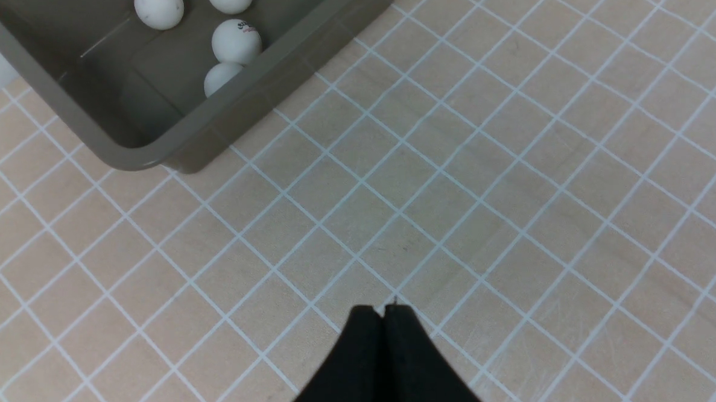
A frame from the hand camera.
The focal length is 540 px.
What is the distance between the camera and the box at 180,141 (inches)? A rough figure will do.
Relative to the camera, the box at 180,141 sits at a depth of 14 inches.
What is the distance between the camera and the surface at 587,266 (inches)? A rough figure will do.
Relative to the camera, the surface at 587,266 sits at a depth of 15 inches.
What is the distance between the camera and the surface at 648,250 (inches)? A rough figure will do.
Relative to the camera, the surface at 648,250 sits at a depth of 15 inches.
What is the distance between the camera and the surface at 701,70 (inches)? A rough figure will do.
Relative to the camera, the surface at 701,70 sits at a depth of 17 inches.
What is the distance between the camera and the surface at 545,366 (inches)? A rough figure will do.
Relative to the camera, the surface at 545,366 sits at a depth of 14 inches.
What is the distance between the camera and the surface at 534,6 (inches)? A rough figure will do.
Relative to the camera, the surface at 534,6 sits at a depth of 19 inches.
